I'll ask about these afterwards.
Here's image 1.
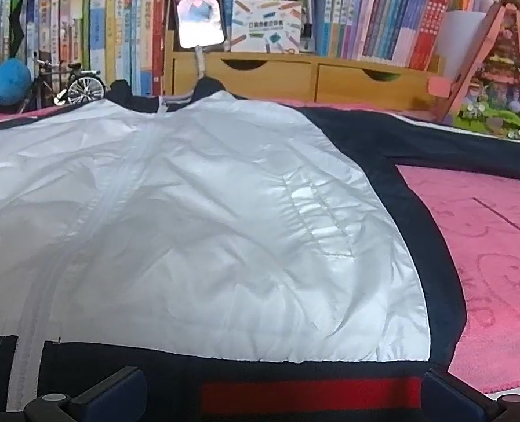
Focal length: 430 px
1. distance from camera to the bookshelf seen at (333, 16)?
69.4cm
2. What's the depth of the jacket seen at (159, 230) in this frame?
22.5cm
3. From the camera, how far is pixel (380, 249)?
22.7cm
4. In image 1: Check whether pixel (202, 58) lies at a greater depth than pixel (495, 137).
Yes
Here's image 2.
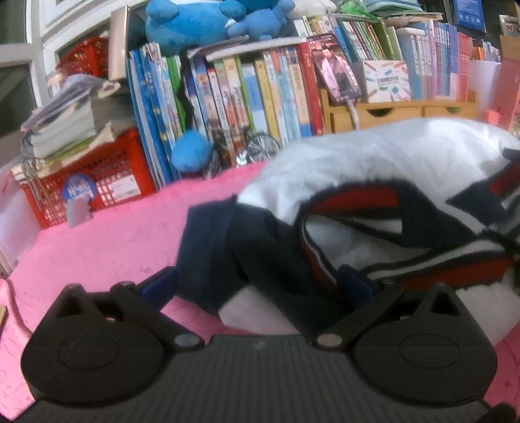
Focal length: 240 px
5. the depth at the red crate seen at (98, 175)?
41.0cm
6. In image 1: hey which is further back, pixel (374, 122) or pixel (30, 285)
Pixel (374, 122)
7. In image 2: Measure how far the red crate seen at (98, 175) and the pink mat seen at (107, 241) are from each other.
17.6cm
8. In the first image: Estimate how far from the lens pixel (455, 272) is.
21.6cm
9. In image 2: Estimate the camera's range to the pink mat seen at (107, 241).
31.7cm
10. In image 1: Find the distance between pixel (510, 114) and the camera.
57.7cm
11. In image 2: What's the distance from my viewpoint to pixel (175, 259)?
25.4cm
